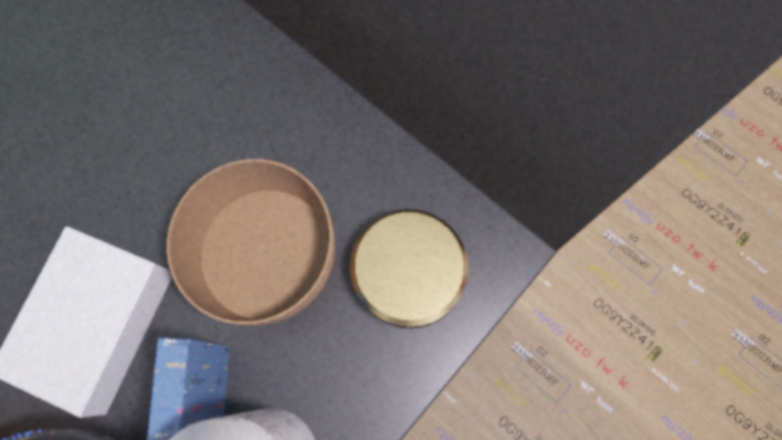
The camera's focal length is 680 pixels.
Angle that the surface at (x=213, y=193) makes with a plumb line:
6 deg
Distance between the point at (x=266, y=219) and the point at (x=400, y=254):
11.4 cm
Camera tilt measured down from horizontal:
77 deg
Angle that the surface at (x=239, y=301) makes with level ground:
0 deg
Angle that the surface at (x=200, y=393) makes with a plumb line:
0 deg
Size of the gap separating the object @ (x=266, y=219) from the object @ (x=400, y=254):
1.3 cm
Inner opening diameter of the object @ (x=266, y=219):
11.3 cm
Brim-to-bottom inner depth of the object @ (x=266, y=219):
5.6 cm
